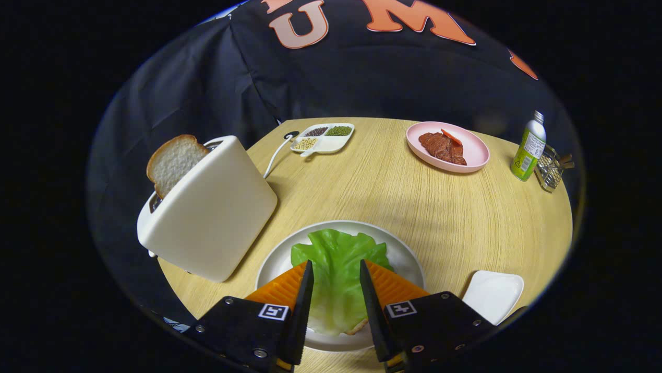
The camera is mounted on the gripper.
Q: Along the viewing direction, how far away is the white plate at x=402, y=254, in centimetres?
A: 17.4
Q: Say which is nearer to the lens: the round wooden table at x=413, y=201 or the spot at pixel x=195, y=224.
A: spot at pixel x=195, y=224
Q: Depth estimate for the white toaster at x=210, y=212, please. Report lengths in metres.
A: 0.174
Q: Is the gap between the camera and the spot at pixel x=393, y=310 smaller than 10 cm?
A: Yes
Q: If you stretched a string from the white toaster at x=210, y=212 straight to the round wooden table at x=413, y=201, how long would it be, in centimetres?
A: 29.9
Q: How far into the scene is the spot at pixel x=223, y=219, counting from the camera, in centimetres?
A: 19.3
